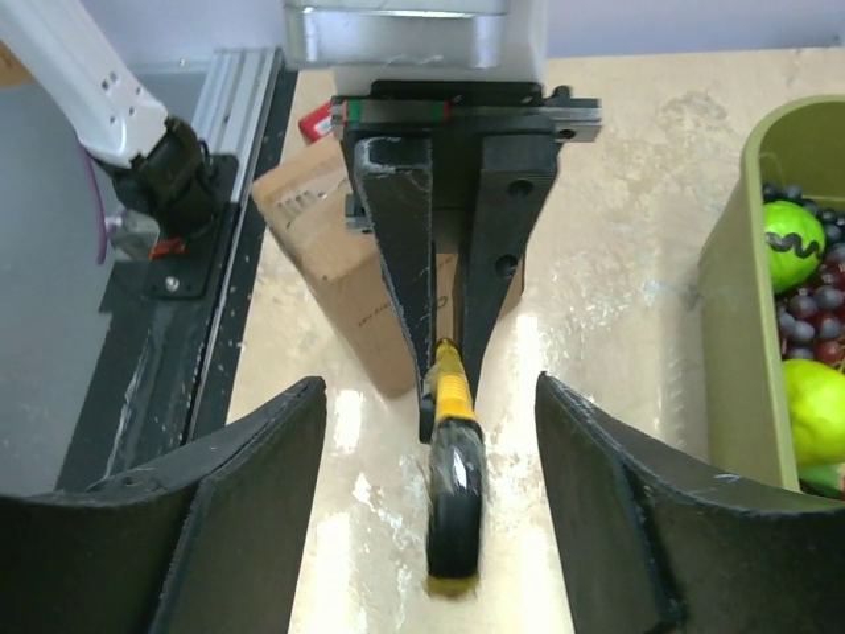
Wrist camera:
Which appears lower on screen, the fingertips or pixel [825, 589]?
Pixel [825, 589].
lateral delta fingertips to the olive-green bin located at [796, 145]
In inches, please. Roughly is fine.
12 in right.
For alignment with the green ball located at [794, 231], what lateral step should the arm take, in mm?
293 mm right.
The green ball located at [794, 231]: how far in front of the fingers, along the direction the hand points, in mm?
242 mm.
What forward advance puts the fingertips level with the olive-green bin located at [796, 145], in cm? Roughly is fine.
31 cm.
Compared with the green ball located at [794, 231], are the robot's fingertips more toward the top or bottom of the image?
Bottom.
